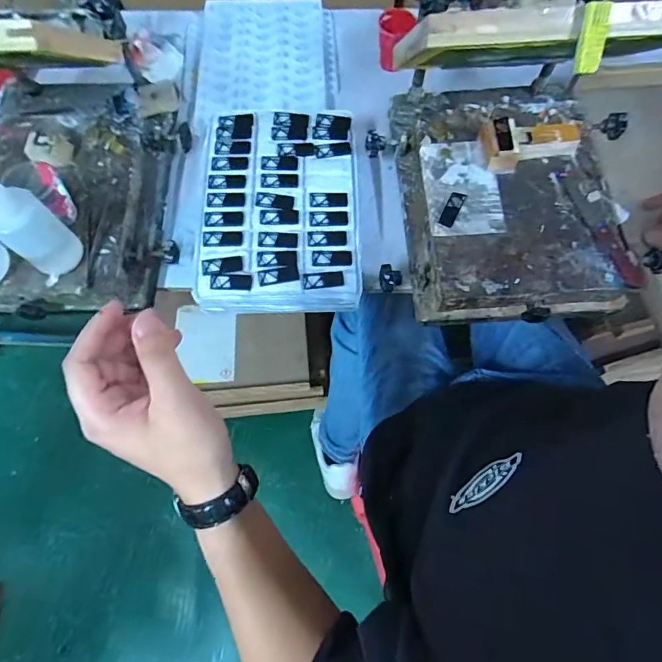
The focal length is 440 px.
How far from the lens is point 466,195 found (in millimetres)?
603

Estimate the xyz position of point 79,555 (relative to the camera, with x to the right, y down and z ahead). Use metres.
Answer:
(-0.638, 0.568, 1.116)

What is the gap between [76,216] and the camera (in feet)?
1.974

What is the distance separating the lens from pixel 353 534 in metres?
1.139

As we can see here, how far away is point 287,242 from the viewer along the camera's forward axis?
59.1cm

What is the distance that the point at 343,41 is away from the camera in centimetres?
82.4

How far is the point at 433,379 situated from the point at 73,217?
55.9 centimetres

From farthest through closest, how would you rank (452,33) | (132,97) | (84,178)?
(132,97) > (84,178) > (452,33)

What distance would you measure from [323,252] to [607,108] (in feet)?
1.864

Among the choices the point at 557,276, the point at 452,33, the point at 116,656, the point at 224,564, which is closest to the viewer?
the point at 224,564

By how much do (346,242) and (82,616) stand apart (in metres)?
1.128

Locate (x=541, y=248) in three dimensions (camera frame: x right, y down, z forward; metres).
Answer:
(0.274, -0.108, 0.577)

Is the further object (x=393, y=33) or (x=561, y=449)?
(x=393, y=33)

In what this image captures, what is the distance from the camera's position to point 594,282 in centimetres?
55.8

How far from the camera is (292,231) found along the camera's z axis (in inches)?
23.46

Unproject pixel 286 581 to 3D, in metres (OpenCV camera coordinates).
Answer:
(-0.036, 0.201, 0.356)

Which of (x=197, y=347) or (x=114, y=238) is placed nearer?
(x=114, y=238)

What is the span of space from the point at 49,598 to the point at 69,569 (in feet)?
0.249

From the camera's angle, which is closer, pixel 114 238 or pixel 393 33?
pixel 114 238

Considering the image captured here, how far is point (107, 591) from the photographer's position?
107.6cm

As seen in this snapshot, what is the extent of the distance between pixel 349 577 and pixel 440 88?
1.075 m

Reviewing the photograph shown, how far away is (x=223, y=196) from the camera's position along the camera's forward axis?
60.9cm

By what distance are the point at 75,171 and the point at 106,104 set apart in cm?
15.4
